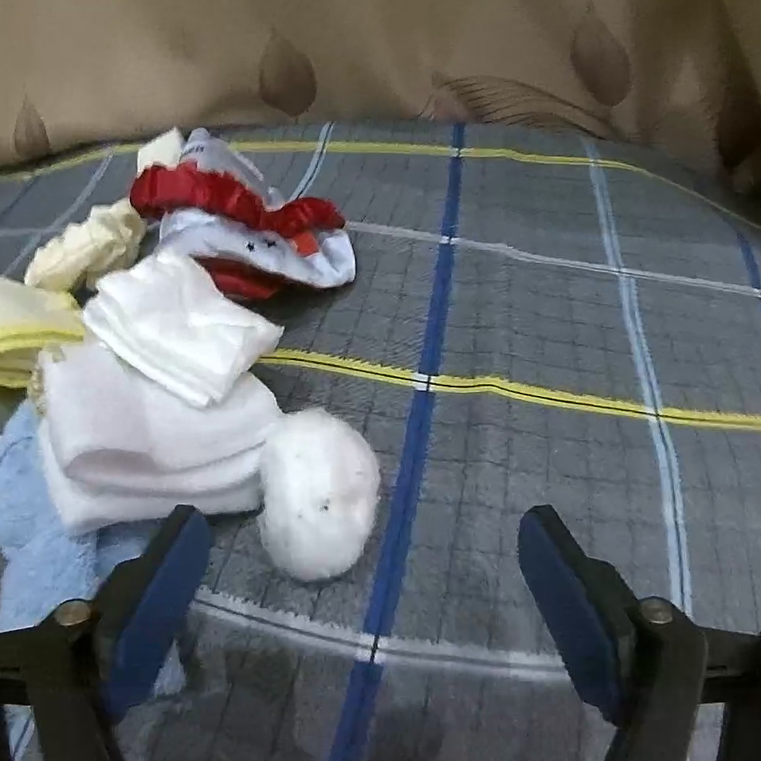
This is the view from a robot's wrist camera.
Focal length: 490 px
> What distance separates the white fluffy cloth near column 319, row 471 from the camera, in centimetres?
14.1 cm from the camera.
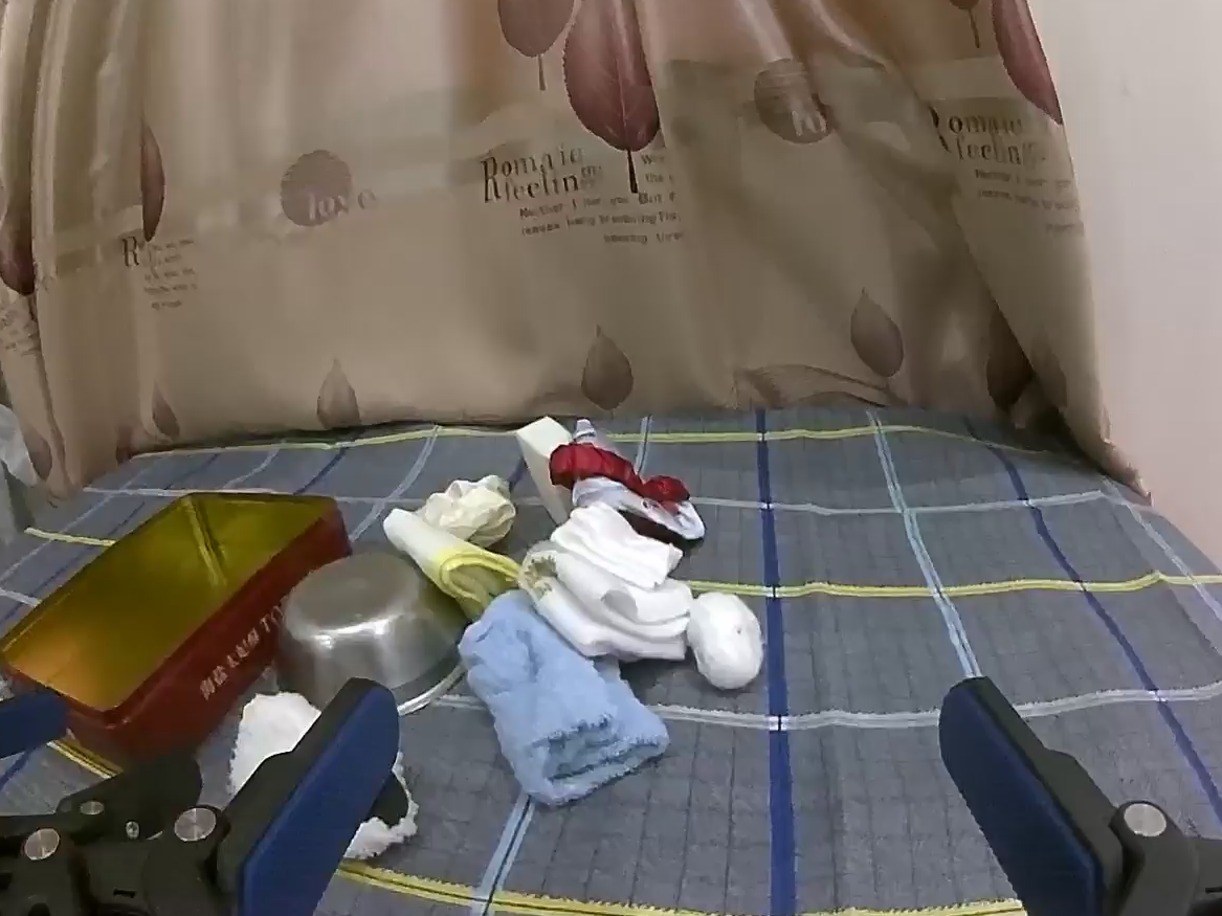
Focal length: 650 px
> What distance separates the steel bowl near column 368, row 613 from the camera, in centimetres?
29.6 cm from the camera.
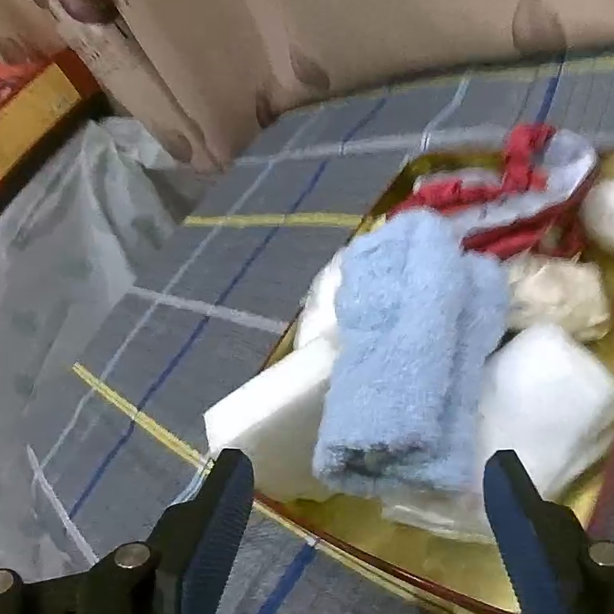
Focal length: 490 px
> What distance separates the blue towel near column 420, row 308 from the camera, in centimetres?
17.1 cm from the camera.
